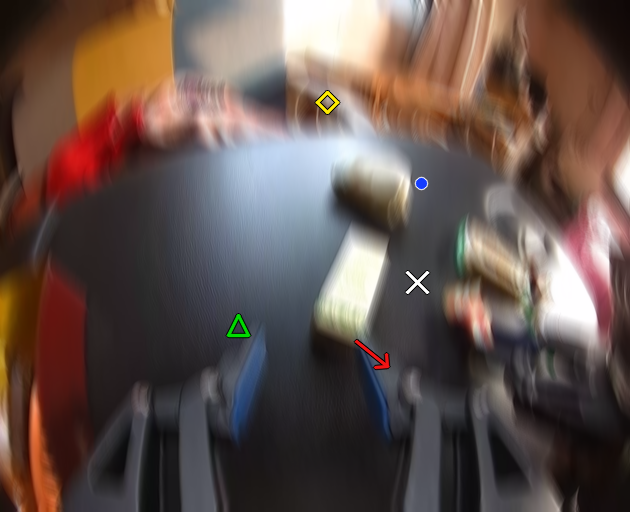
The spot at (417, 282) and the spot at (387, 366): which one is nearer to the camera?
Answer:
The spot at (387, 366) is nearer the lens.
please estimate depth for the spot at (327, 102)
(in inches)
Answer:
Close to 18.9 inches.
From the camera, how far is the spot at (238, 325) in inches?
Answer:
It's roughly 6.2 inches from the lens.
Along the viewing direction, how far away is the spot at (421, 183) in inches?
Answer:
It's 11.1 inches away.
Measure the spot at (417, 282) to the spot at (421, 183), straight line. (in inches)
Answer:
Close to 6.6 inches.
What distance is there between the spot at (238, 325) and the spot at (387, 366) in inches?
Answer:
approx 4.1 inches
